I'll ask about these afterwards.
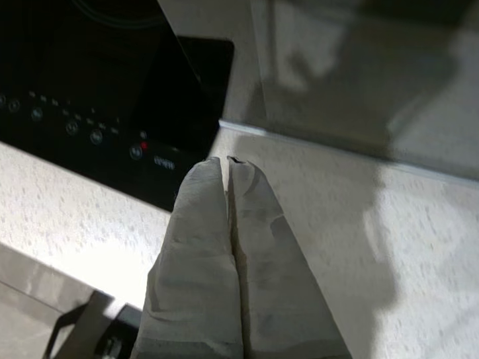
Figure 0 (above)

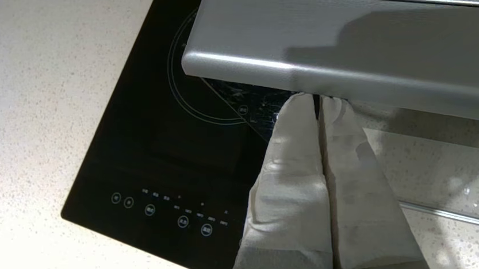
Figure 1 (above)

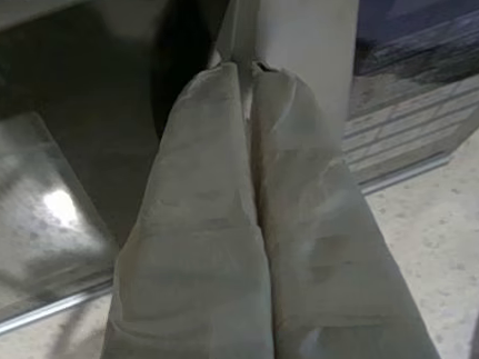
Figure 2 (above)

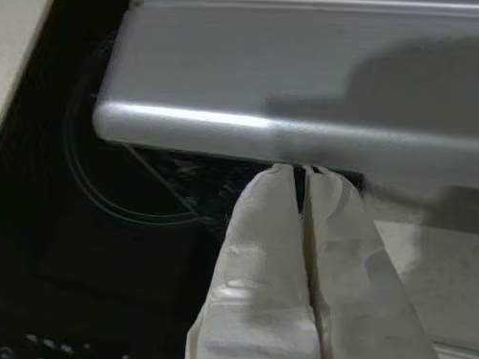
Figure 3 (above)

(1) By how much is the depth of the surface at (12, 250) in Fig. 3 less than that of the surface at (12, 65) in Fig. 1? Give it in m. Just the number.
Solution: 0.152
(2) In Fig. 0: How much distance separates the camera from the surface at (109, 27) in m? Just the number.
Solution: 0.432
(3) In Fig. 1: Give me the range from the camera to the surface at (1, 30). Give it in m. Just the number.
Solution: 0.653
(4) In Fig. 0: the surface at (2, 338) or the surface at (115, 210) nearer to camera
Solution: surface at (115, 210)
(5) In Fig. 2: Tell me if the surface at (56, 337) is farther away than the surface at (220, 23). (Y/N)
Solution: Y
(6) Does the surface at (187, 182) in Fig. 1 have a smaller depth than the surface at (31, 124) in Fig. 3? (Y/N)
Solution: Y
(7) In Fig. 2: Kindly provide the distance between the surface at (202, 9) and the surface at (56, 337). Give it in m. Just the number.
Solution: 0.262
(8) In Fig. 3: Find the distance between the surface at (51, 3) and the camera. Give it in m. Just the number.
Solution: 0.555
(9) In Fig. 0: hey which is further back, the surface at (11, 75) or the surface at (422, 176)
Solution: surface at (11, 75)
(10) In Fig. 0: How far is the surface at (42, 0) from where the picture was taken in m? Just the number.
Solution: 0.451
